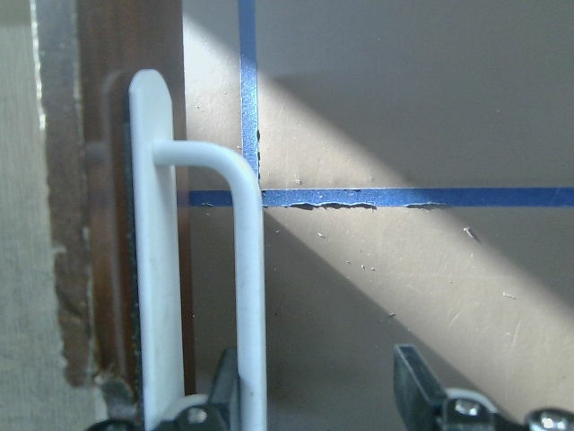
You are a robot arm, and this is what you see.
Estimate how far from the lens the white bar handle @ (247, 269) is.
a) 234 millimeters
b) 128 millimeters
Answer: b
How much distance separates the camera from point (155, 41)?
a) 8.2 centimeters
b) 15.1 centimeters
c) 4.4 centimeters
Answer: b
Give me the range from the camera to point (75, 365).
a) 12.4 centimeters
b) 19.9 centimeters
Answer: a
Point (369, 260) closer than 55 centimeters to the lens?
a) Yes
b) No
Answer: a
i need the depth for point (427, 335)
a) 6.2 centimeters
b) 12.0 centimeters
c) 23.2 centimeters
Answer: c
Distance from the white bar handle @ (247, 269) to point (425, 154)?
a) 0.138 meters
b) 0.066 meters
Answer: a
